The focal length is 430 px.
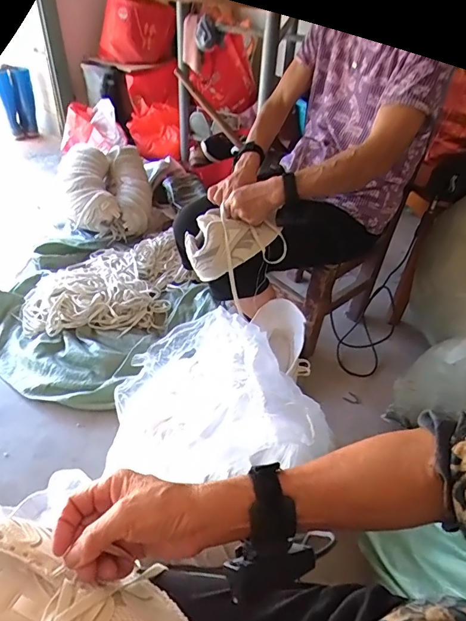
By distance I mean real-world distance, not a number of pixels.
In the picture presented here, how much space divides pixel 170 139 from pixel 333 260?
1045 mm

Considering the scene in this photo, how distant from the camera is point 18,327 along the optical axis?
110.6cm

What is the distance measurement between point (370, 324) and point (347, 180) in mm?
472

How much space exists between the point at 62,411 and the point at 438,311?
80.0 centimetres

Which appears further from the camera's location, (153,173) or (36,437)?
(153,173)

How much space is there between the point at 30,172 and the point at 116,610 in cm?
173.8

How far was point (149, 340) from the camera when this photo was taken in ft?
3.36

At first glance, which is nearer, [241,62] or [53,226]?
[53,226]

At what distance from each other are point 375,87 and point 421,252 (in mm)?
266

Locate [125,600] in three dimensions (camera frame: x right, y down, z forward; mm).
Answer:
(-80, 216, 324)

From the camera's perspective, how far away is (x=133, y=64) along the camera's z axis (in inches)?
66.87

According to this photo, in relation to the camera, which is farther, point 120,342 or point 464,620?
point 120,342

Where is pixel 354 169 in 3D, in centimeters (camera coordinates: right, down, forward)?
(18.5, -21.5, 66.3)

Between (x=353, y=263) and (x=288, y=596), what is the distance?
60.8 cm

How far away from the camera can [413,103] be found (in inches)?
22.35

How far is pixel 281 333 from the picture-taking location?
2.811ft

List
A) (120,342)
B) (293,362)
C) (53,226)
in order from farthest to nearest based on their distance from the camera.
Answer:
(53,226)
(120,342)
(293,362)

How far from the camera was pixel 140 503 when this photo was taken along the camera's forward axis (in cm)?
31.3

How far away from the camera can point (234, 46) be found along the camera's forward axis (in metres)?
1.46

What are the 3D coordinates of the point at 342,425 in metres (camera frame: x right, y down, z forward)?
(0.238, 0.250, 0.941)

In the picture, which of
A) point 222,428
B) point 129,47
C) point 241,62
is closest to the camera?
point 222,428

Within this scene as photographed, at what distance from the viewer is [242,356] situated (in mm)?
724

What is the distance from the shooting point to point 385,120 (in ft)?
1.91
